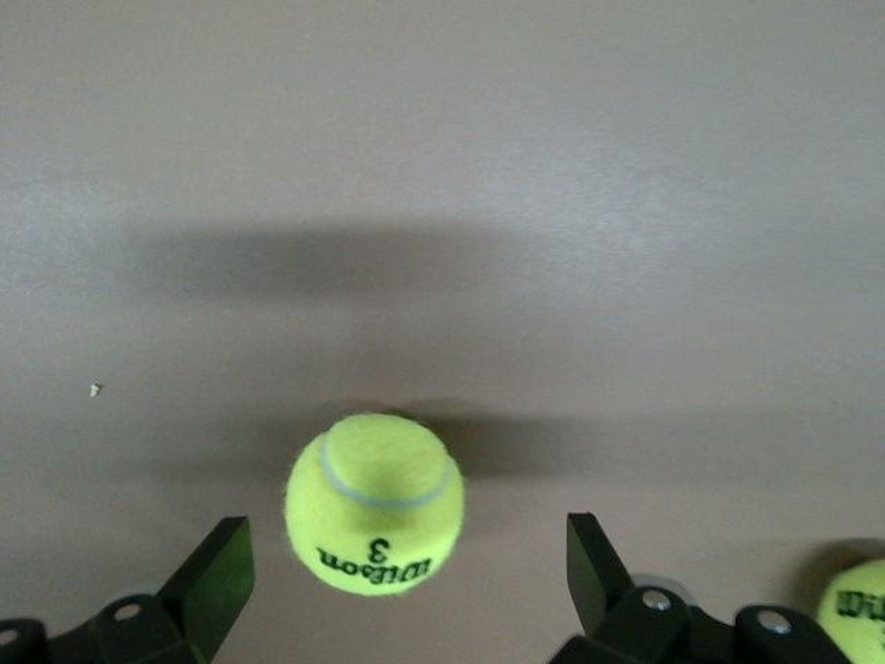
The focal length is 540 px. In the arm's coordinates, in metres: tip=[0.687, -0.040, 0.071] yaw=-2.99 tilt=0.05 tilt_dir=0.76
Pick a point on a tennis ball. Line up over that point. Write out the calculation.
Tennis ball: at (376, 484)
Going straight down, the gripper lands at: (417, 492)
Gap right in the picture ≈ -0.014 m
Gap up in the picture ≈ 0.003 m
Picture right, in the arm's axes = (cos(yaw), sin(yaw)) = (cos(-2.99), sin(-2.99)) = (-0.989, -0.151)
Picture up, in the arm's axes = (-sin(yaw), cos(yaw)) = (0.151, -0.989)
Move = gap right × picture right + gap up × picture up = -0.014 × (-0.989, -0.151) + 0.003 × (0.151, -0.989) = (0.014, -0.001) m
New position = tip + move = (0.687, -0.040) + (0.014, -0.001) = (0.701, -0.041) m
Distance to move = √(0.014² + (-0.001)²) = 0.014 m
Lined up to begin with (within 0.02 m)? 0.014 < 0.02, so yes
